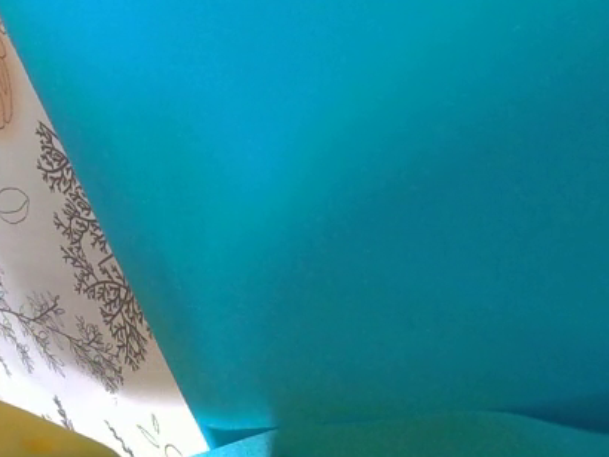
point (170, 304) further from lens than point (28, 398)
no
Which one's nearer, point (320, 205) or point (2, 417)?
point (320, 205)
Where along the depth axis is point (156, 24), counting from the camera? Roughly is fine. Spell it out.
seven centimetres
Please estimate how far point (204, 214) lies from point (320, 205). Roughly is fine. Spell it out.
two centimetres
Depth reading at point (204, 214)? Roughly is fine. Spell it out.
eight centimetres
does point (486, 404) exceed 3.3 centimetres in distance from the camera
yes
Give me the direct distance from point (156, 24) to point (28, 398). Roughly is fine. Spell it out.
fourteen centimetres
